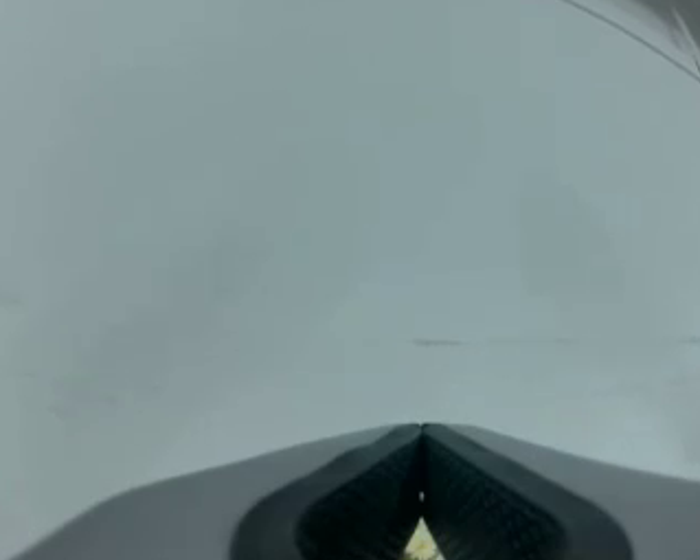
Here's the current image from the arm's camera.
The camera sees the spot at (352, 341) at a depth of 48.4 centimetres.
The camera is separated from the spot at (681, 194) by 61.4 centimetres.
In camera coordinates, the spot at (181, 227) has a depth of 48.6 centimetres.
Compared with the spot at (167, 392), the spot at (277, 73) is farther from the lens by 9.7 centimetres.
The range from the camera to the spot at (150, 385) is 44.7 centimetres.
